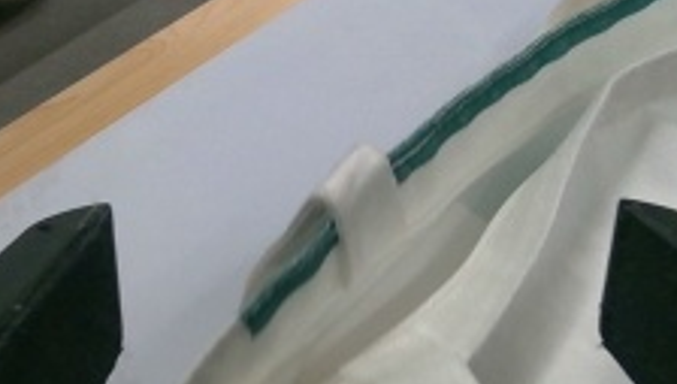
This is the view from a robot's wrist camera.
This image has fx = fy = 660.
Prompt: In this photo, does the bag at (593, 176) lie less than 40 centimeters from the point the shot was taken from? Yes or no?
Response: Yes.

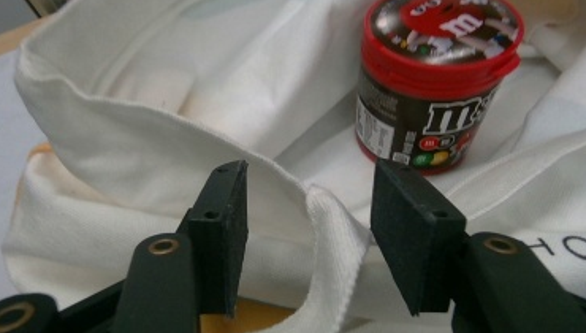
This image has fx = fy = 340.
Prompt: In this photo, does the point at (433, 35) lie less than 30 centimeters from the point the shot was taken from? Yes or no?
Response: Yes.

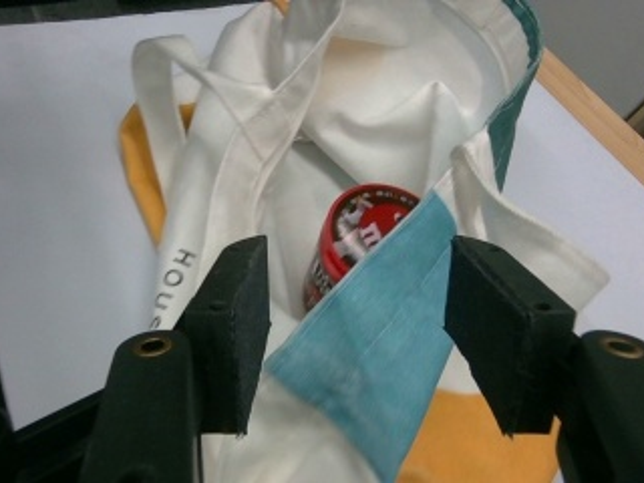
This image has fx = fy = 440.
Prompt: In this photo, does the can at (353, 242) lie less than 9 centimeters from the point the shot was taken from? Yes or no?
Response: No.

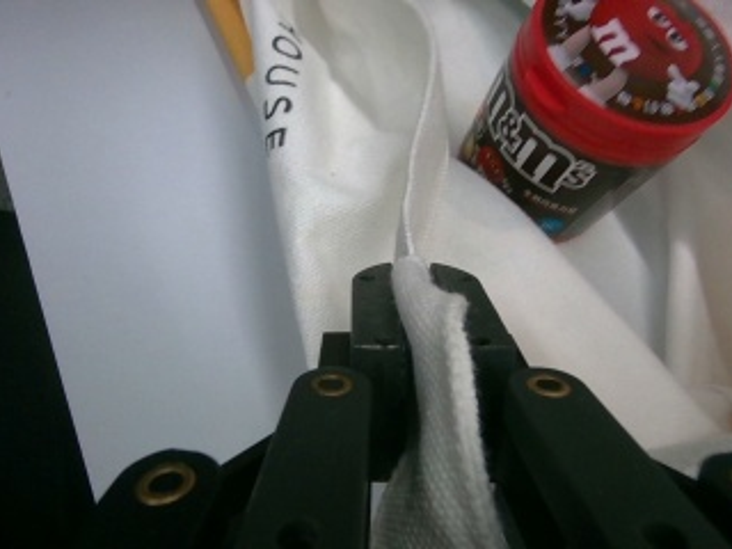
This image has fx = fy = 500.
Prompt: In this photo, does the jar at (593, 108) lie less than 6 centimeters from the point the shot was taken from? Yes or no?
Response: No.

